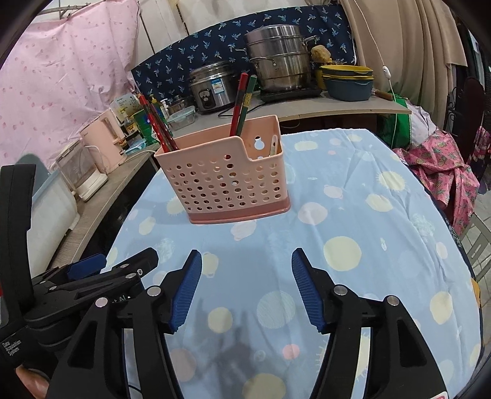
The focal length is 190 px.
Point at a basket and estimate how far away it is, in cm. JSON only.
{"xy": [224, 179], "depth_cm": 27.0}
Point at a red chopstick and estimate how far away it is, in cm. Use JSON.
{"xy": [241, 92], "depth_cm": 18.8}
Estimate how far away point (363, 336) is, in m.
0.143
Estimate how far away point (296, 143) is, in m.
0.471
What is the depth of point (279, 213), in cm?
30.9
